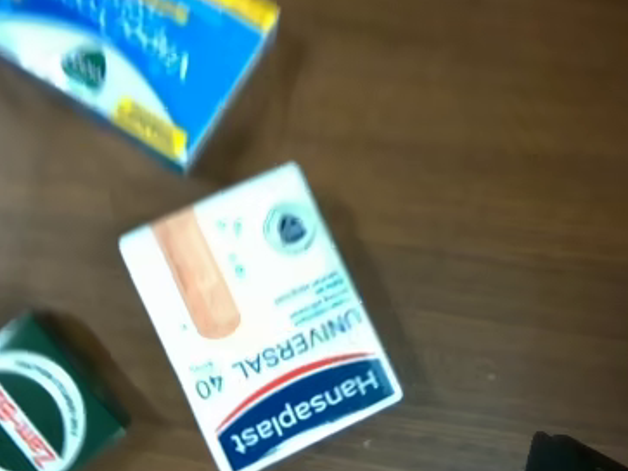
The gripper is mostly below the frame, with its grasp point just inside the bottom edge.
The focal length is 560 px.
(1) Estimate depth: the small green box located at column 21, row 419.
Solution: 228 millimeters
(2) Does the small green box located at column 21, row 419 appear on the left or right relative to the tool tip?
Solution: left
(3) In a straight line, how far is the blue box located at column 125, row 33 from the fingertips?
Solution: 210 millimeters
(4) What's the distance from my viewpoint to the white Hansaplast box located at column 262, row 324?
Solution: 228 millimeters
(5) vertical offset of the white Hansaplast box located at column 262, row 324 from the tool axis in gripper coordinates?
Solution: 50 millimeters down
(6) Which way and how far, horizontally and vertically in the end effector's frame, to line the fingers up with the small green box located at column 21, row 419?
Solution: 103 millimeters left; 86 millimeters down
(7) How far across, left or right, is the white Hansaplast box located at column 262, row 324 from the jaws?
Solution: 5 millimeters left
